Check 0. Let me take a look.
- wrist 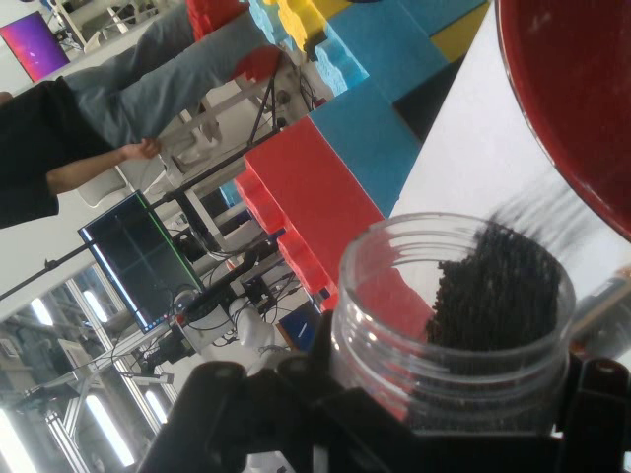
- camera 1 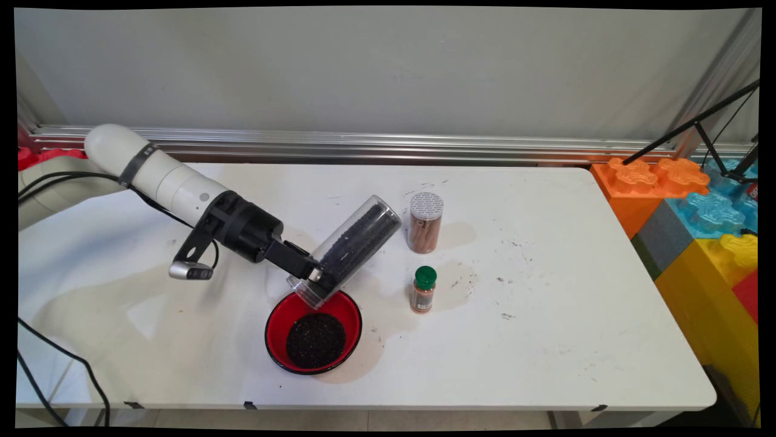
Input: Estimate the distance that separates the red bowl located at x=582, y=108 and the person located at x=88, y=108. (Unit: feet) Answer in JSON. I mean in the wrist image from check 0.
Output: {"result_ft": 6.4}
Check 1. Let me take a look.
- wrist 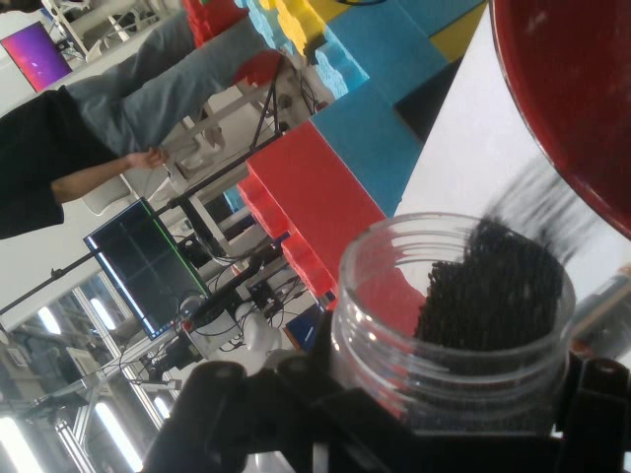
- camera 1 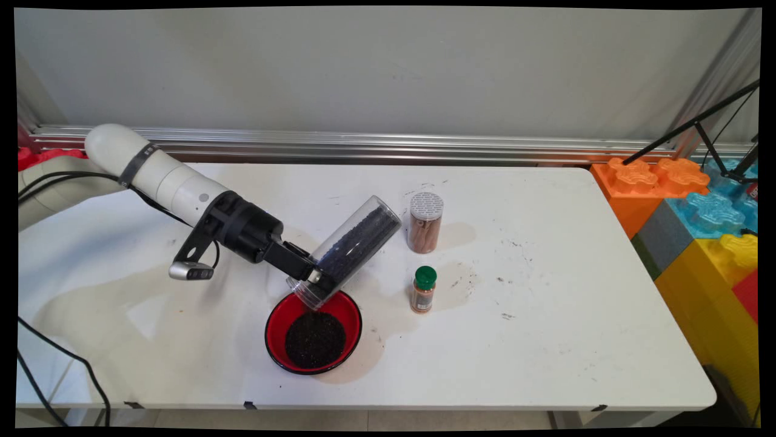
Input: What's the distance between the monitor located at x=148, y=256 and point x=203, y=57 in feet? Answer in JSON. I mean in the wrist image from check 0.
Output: {"result_ft": 2.6}
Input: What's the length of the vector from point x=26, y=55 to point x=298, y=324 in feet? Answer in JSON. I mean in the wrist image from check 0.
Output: {"result_ft": 7.4}
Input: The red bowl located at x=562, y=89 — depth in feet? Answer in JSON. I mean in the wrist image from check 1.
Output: {"result_ft": 0.8}
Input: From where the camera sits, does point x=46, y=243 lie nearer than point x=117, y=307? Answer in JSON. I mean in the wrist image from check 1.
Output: {"result": true}
